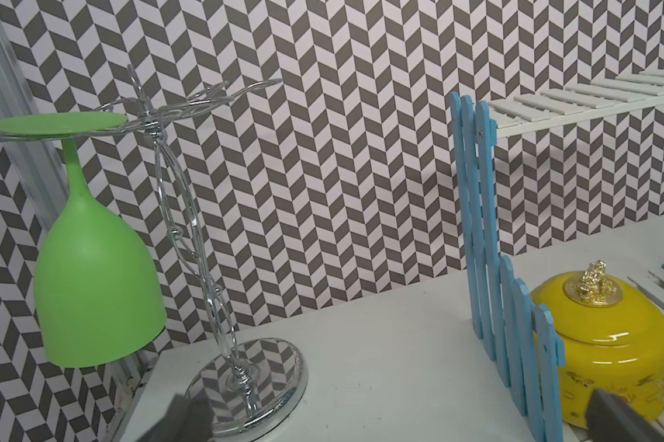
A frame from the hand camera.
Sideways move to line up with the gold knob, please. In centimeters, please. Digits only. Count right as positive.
19.4
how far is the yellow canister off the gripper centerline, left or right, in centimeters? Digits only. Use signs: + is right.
20.0
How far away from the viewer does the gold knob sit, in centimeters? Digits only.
35.9
